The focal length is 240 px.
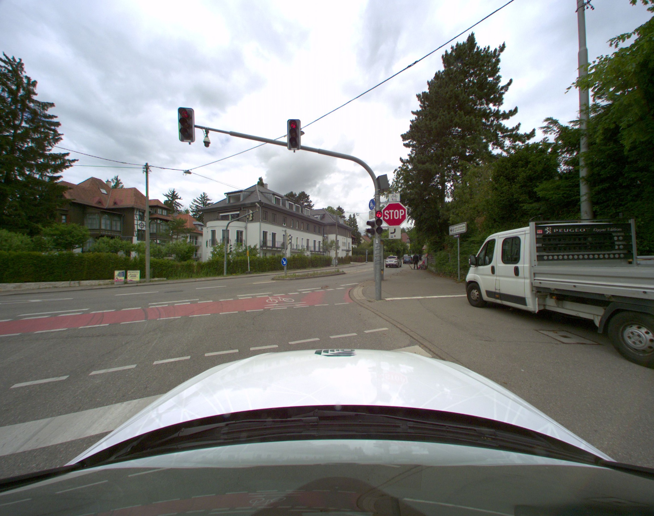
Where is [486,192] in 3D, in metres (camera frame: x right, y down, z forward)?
(7.80, -3.16, 12.29)

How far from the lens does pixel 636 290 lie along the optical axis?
3267 mm

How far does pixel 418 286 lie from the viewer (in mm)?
12017

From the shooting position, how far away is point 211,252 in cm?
3187

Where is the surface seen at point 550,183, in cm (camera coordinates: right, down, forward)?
(701, -231, 784)

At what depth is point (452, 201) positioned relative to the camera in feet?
46.2

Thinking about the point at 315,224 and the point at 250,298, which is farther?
the point at 315,224

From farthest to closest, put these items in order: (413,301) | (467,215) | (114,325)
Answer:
(467,215), (413,301), (114,325)

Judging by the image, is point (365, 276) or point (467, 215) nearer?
point (467, 215)

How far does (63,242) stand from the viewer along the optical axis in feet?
81.9

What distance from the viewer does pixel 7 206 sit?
24865 mm

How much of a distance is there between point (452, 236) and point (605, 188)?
8.73 m

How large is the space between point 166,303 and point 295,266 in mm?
24437

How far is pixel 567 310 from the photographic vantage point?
4.70 metres

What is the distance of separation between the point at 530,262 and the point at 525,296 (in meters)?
0.75

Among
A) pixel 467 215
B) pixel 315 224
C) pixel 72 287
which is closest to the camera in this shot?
pixel 467 215

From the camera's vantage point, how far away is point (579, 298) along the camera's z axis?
4.47 meters

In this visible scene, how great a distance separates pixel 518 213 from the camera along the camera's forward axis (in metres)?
9.25

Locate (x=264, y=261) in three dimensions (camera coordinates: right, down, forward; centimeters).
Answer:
(-801, 63, 2932)

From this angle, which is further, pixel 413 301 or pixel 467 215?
pixel 467 215

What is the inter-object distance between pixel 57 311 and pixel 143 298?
8.28 ft

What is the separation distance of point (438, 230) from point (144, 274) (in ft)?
82.8

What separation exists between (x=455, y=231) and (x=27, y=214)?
42441mm
